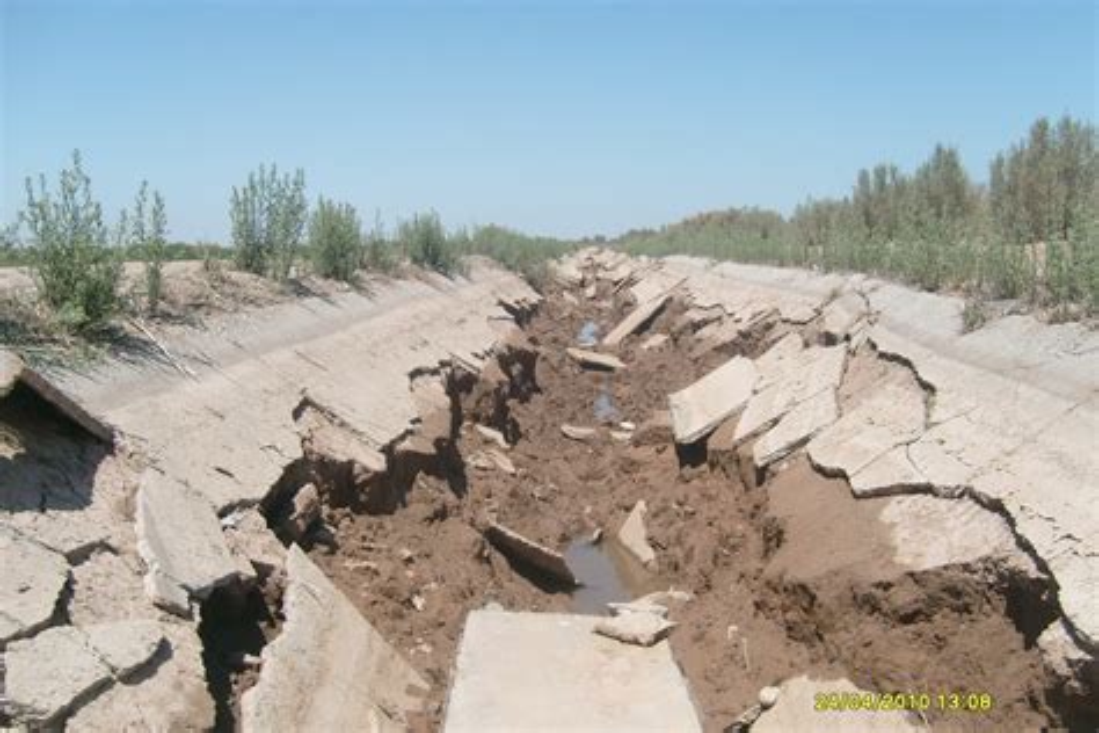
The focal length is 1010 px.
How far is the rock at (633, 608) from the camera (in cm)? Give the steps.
Endpoints: (606, 605), (668, 609)
True size ≈ 35.2 cm
Size in pixels = √((668 − 606)² + (609 − 605)²) = 62 px
Depth = focal length × true size ÷ size in pixels = 1010 × 35.2 ÷ 62 = 573.4 cm
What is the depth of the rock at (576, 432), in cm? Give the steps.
Endpoints: (559, 430), (596, 435)
True size ≈ 41.7 cm
Size in pixels = √((596 − 559)² + (435 − 430)²) = 37 px
Depth = focal length × true size ÷ size in pixels = 1010 × 41.7 ÷ 37 = 1138.3 cm
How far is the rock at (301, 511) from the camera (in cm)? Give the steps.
Endpoints: (312, 482), (293, 541)
True size ≈ 34.7 cm
Size in pixels = √((312 − 293)² + (541 − 482)²) = 62 px
Depth = focal length × true size ÷ size in pixels = 1010 × 34.7 ÷ 62 = 565.3 cm
